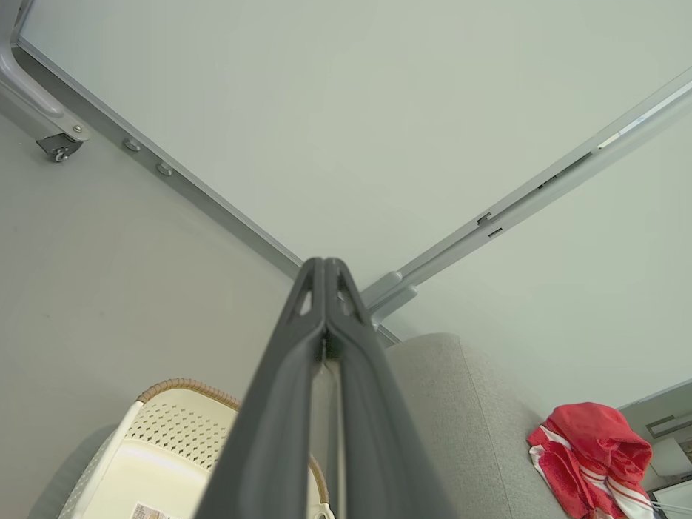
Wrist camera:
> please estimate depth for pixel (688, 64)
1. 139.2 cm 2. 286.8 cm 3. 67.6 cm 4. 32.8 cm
3
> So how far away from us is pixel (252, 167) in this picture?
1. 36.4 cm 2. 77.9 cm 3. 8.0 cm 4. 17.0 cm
2
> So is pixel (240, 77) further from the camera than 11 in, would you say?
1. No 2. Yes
2
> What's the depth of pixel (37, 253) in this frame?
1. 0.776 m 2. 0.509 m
2
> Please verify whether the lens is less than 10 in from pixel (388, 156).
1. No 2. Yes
1
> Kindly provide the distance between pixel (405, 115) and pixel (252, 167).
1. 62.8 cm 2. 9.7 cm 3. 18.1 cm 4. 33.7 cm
4
